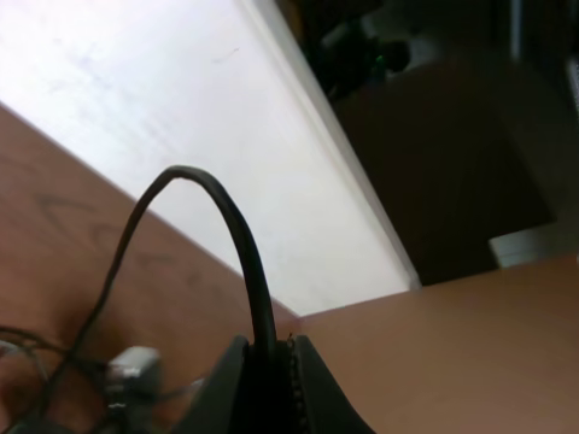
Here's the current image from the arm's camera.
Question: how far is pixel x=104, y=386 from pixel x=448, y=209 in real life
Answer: 105.2 cm

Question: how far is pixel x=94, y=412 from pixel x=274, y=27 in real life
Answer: 54.9 cm

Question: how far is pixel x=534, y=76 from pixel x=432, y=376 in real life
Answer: 242.3 cm

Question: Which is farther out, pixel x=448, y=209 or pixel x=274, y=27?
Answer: Pixel x=448, y=209

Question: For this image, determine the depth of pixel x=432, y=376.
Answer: 101.3 cm

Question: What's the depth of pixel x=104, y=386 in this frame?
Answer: 51.8 cm

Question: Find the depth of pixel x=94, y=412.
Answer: 50.7 cm

